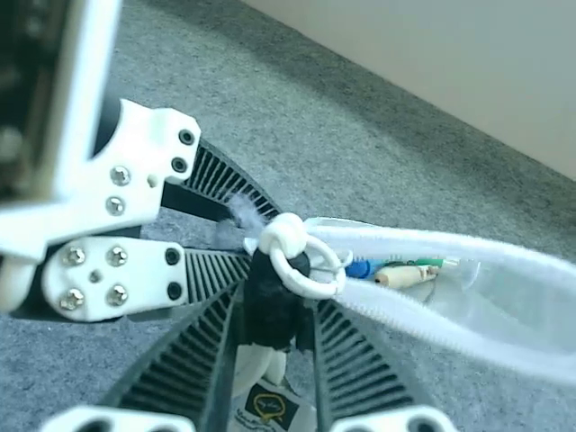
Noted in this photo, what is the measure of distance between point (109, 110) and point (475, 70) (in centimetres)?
45.4

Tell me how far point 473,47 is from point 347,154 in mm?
197

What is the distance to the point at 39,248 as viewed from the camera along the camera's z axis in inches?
3.79

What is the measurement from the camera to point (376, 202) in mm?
372

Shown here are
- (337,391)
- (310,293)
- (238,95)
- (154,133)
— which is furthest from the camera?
(238,95)

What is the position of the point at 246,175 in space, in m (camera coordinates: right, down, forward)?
(-0.021, -0.017, 0.166)

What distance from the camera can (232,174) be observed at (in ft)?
0.525

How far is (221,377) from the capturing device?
0.294 feet

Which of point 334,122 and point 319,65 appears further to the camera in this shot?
point 319,65

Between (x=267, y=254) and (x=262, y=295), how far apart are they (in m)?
0.011

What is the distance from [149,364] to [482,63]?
48.7 centimetres

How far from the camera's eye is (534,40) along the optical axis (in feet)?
1.368

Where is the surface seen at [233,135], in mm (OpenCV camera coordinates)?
(-62, -79, 394)

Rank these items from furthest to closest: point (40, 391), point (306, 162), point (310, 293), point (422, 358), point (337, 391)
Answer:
point (306, 162), point (422, 358), point (40, 391), point (310, 293), point (337, 391)

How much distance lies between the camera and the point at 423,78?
0.508m

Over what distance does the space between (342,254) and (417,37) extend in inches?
17.01

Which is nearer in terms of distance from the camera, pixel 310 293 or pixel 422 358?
pixel 310 293

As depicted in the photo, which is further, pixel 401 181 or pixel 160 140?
pixel 401 181

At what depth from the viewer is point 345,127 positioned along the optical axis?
0.437 meters

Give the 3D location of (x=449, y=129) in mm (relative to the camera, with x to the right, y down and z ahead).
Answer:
(177, -102, 475)

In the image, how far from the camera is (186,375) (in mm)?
86

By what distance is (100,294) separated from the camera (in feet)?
0.356

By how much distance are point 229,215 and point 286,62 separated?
1.268ft
